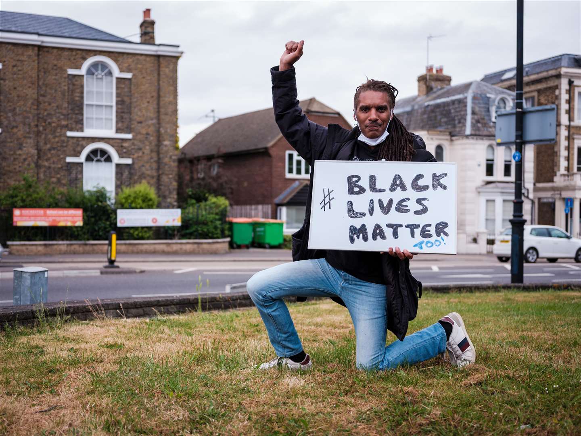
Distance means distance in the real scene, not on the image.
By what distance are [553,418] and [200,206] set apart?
21993 mm

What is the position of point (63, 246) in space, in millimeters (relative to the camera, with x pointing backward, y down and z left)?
(-21156, 987, 7891)

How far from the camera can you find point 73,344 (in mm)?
5273

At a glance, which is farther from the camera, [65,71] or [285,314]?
[65,71]

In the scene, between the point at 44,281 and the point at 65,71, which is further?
the point at 65,71

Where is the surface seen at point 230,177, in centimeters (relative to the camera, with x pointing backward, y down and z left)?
(-3262, -217, 321)

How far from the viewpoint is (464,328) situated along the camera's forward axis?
174 inches

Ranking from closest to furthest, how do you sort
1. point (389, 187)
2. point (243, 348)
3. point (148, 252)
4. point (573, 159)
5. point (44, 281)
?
point (389, 187) < point (243, 348) < point (44, 281) < point (148, 252) < point (573, 159)

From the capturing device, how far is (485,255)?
97.2ft

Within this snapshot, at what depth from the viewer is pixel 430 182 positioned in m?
4.17

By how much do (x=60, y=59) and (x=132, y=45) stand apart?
9.52 ft

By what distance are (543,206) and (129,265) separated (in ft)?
99.2

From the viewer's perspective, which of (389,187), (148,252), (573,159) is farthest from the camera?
(573,159)

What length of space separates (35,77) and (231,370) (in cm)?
2307

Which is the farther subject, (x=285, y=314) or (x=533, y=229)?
(x=533, y=229)

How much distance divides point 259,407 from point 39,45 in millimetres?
24200

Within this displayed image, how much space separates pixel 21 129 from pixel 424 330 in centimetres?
2327

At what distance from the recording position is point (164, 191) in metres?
26.1

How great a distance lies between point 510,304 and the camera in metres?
8.38

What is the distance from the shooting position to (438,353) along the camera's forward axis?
4.37 m

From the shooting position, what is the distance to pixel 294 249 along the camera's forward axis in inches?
176

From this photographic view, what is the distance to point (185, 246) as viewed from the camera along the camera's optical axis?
23.2m

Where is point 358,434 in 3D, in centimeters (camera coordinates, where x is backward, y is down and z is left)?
(-306, 108, -34)
